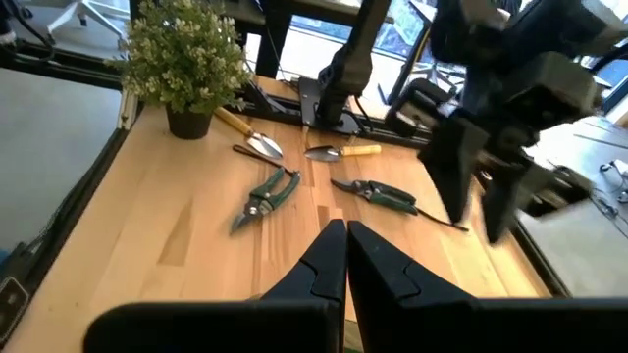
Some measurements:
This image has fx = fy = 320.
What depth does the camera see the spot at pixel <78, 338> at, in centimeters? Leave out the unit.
30.7

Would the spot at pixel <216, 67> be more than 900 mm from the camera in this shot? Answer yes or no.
No.

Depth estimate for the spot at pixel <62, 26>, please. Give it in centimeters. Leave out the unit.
225.1

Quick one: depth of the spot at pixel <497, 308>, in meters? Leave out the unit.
0.035

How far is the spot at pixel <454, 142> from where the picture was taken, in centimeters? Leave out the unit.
25.4

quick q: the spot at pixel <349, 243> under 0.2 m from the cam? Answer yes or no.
Yes.

